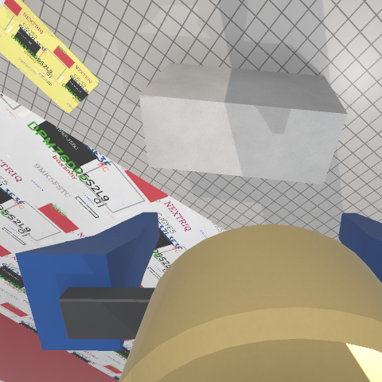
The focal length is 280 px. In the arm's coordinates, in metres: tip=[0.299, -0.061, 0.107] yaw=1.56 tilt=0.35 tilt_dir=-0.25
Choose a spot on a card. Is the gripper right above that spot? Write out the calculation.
Card: at (40, 55)
Spot straight below the gripper: (252, 150)
Offset right in the picture ~ -0.190 m
Offset up in the picture ~ 0.042 m
Picture right, in the arm's axes = (cos(yaw), sin(yaw)) = (cos(1.56), sin(1.56)) = (0.011, 1.000)
Picture up, in the arm's axes = (-sin(yaw), cos(yaw)) = (-1.000, 0.011)
Move = offset right * picture right + offset up * picture up = -0.190 * (0.011, 1.000) + 0.042 * (-1.000, 0.011) = (-0.044, -0.190) m
Target = tip + move = (0.299, -0.061) + (-0.044, -0.190) = (0.255, -0.251) m
Distance to move = sqrt((-0.044)**2 + (-0.190)**2) = 0.195 m
Lined up (within 0.02 m)? 0.195 >= 0.02, so no
